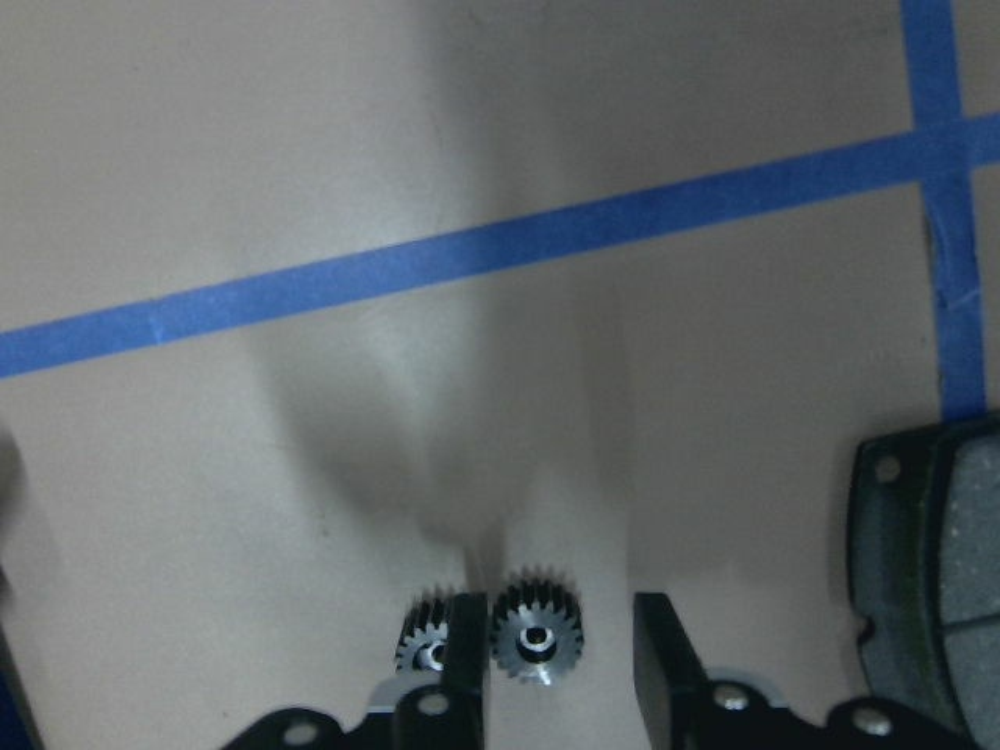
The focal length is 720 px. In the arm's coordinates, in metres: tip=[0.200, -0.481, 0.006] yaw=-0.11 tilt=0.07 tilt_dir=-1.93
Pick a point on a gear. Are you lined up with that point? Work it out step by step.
Gear: pixel (536, 636)
Going straight down, the gripper lands at: (559, 628)
Gap right in the image ≈ -0.006 m
Gap up in the image ≈ -0.005 m
Image right, in the arm's axes = (cos(yaw), sin(yaw)) = (cos(-0.11), sin(-0.11)) = (0.994, -0.110)
Image up, in the arm's axes = (-sin(yaw), cos(yaw)) = (0.110, 0.994)
Move = gap right * image right + gap up * image up = -0.006 * (0.994, -0.110) + (-0.005) * (0.110, 0.994) = (-0.007, -0.004) m
Goal = tip + move = (0.200, -0.481) + (-0.007, -0.004) = (0.193, -0.485) m
Length of the move = sqrt((-0.007)^2 + (-0.004)^2) = 0.008 m
Lined up (within 0.02 m)? 0.008 < 0.02, so yes
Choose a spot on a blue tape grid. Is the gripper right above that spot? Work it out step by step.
Blue tape grid: pixel (935, 155)
Going straight down, the gripper lands at: (559, 628)
Gap right in the image ≈ 0.079 m
Gap up in the image ≈ 0.101 m
Image right, in the arm's axes = (cos(yaw), sin(yaw)) = (cos(-0.11), sin(-0.11)) = (0.994, -0.110)
Image up, in the arm's axes = (-sin(yaw), cos(yaw)) = (0.110, 0.994)
Move = gap right * image right + gap up * image up = 0.079 * (0.994, -0.110) + 0.101 * (0.110, 0.994) = (0.090, 0.092) m
Goal = tip + move = (0.200, -0.481) + (0.090, 0.092) = (0.290, -0.389) m
Length of the move = sqrt(0.090^2 + 0.092^2) = 0.129 m
Lined up (within 0.02 m)? 0.129 >= 0.02, so no
